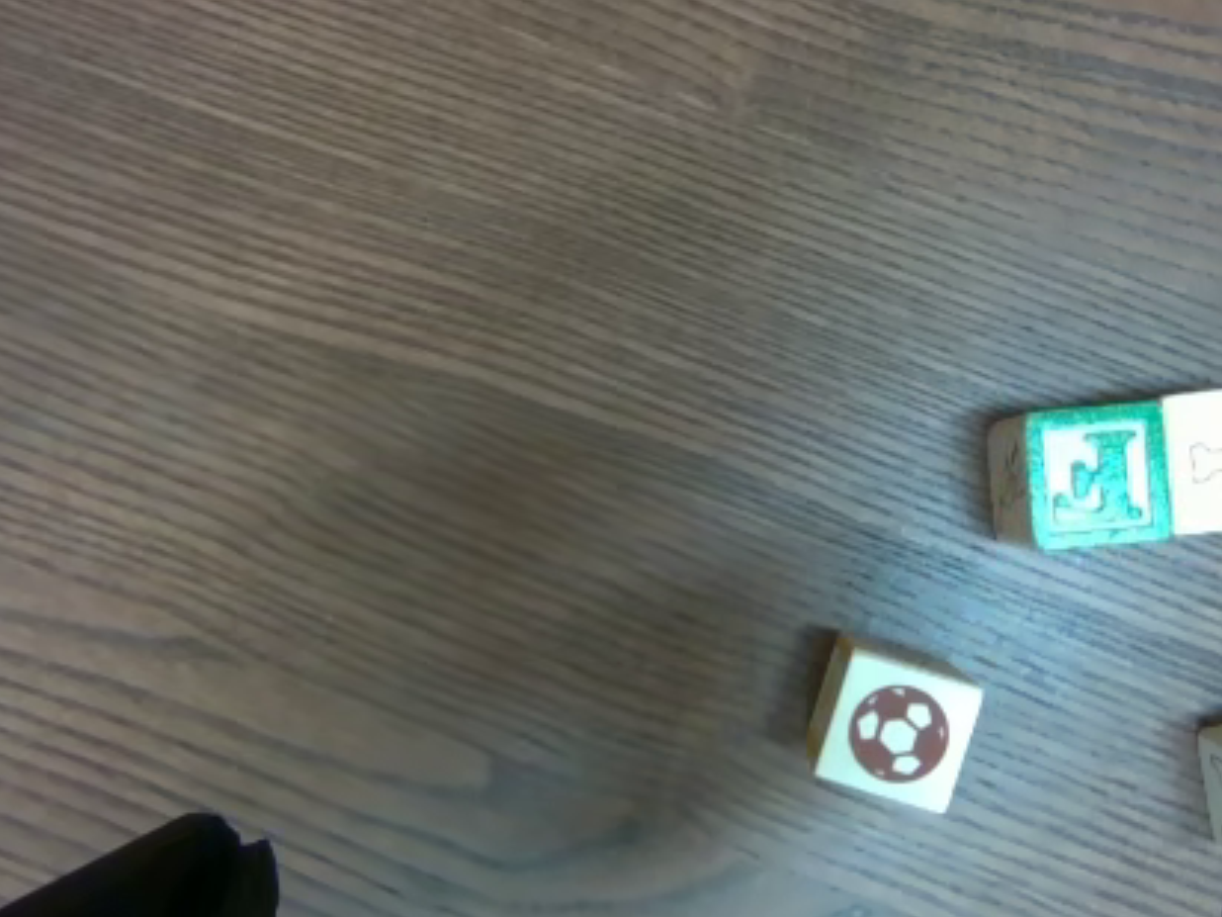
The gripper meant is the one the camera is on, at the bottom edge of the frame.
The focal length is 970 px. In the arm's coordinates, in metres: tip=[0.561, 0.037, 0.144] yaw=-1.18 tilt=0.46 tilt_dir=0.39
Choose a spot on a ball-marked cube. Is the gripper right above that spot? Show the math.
Ball-marked cube: pixel (894, 722)
Where the gripper would land: (709, 669)
Gap right in the image ≈ 0.040 m
Gap up in the image ≈ -0.007 m
Image right, in the arm's axes = (cos(yaw), sin(yaw)) = (cos(-1.18), sin(-1.18)) = (0.381, -0.925)
Image up, in the arm's axes = (-sin(yaw), cos(yaw)) = (0.925, 0.381)
Move = gap right * image right + gap up * image up = 0.040 * (0.381, -0.925) + (-0.007) * (0.925, 0.381) = (0.009, -0.040) m
Goal = tip + move = (0.561, 0.037) + (0.009, -0.040) = (0.570, -0.003) m
Length of the move = sqrt(0.009^2 + (-0.040)^2) = 0.041 m
Lined up (within 0.02 m)? 0.041 >= 0.02, so no
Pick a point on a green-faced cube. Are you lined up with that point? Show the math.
Green-faced cube: pixel (1078, 458)
Where the gripper would land: (709, 669)
Gap right in the image ≈ 0.079 m
Gap up in the image ≈ 0.051 m
Image right, in the arm's axes = (cos(yaw), sin(yaw)) = (cos(-1.18), sin(-1.18)) = (0.381, -0.925)
Image up, in the arm's axes = (-sin(yaw), cos(yaw)) = (0.925, 0.381)
Move = gap right * image right + gap up * image up = 0.079 * (0.381, -0.925) + 0.051 * (0.925, 0.381) = (0.077, -0.054) m
Goal = tip + move = (0.561, 0.037) + (0.077, -0.054) = (0.638, -0.017) m
Length of the move = sqrt(0.077^2 + (-0.054)^2) = 0.094 m
Lined up (within 0.02 m)? 0.094 >= 0.02, so no
